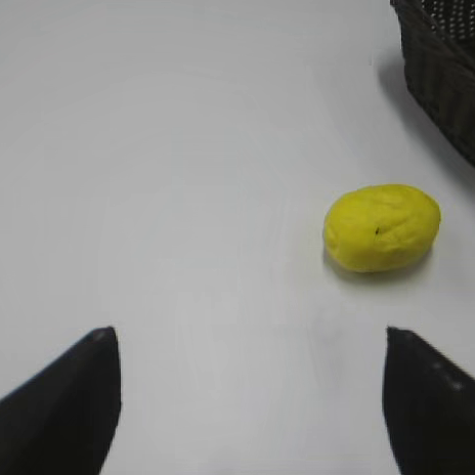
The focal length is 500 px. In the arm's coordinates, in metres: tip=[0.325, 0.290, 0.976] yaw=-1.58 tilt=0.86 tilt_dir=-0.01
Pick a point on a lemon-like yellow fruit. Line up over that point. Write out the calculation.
Lemon-like yellow fruit: pixel (381, 227)
Where the gripper would land: (248, 454)
Gap right in the image ~ 0.088 m
Gap up in the image ~ 0.135 m
Image right, in the arm's axes = (cos(yaw), sin(yaw)) = (cos(-1.58), sin(-1.58)) = (-0.009, -1.000)
Image up, in the arm's axes = (-sin(yaw), cos(yaw)) = (1.000, -0.009)
Move = gap right * image right + gap up * image up = 0.088 * (-0.009, -1.000) + 0.135 * (1.000, -0.009) = (0.134, -0.089) m
Target = tip + move = (0.325, 0.290) + (0.134, -0.089) = (0.459, 0.201) m
Distance to move = sqrt(0.134**2 + (-0.089)**2) = 0.161 m
Already lined up (within 0.02 m)? 0.161 >= 0.02, so no
